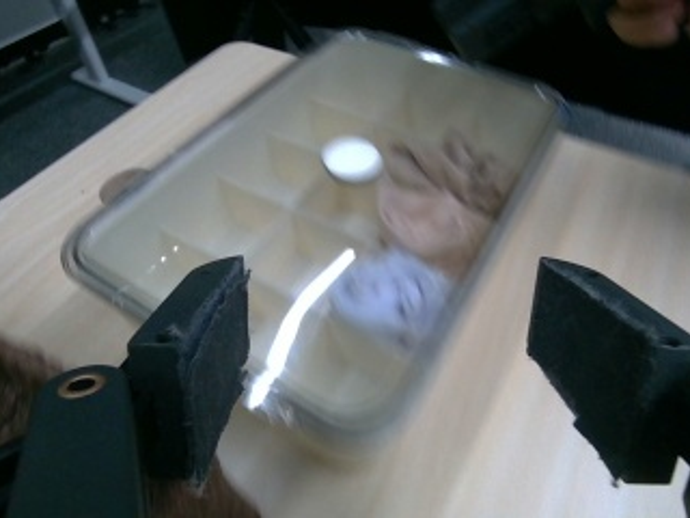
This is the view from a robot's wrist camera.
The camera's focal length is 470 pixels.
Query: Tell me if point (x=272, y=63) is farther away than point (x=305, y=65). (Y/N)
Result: Y
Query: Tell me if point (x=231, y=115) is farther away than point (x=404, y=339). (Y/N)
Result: Y
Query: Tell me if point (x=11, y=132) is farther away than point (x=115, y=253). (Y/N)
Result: Y
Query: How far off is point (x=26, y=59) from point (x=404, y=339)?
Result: 85.4 in
